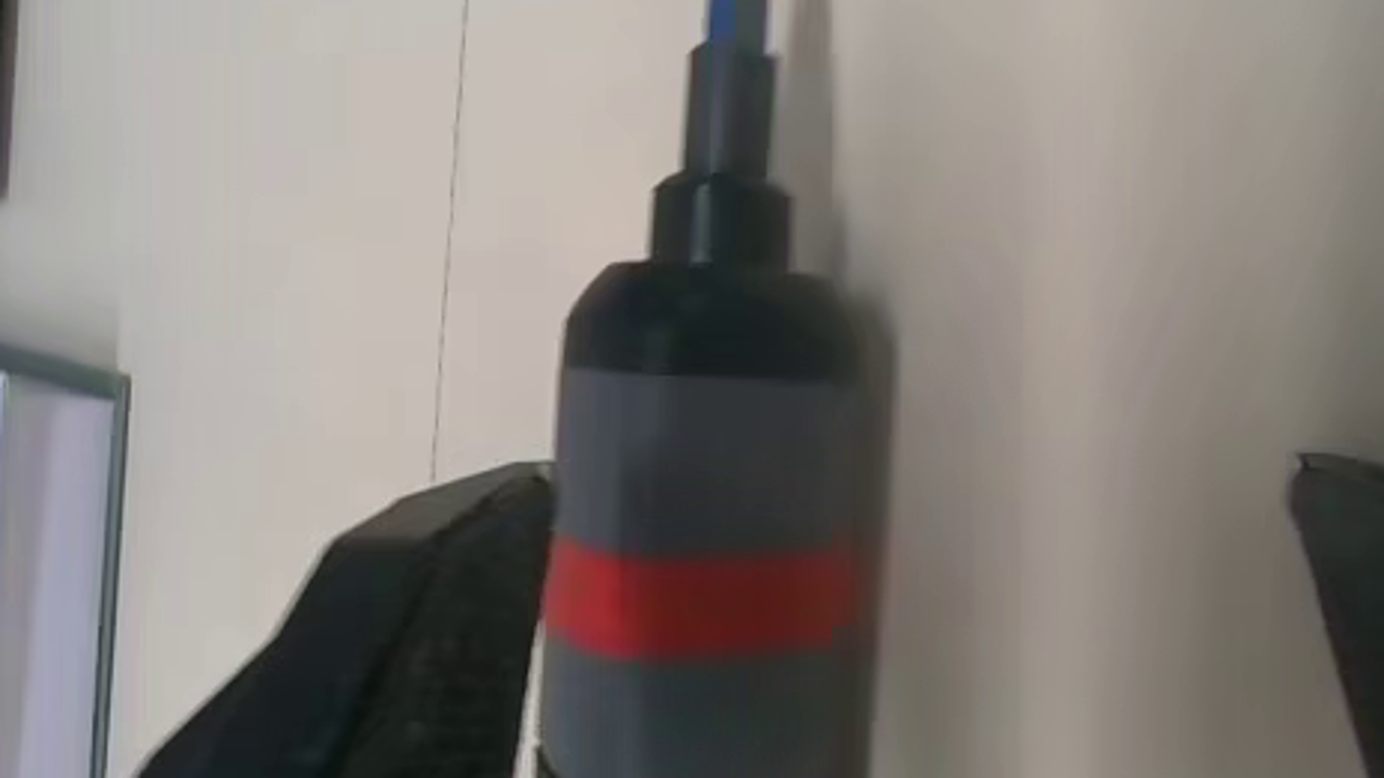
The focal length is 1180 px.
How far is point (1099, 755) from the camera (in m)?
0.107
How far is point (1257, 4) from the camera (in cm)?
10.0
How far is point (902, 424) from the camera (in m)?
0.125
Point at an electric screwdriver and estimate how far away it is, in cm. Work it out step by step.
Location: (699, 687)
Edge pixels: (558, 380), (891, 405)
Apparent size = √((891 − 558)² + (405 − 380)²) = 334 px
Real size ≈ 3.6 cm
Distance from the camera = focal length × real size / apparent size = 1180 × 3.6 / 334 = 12.7 cm
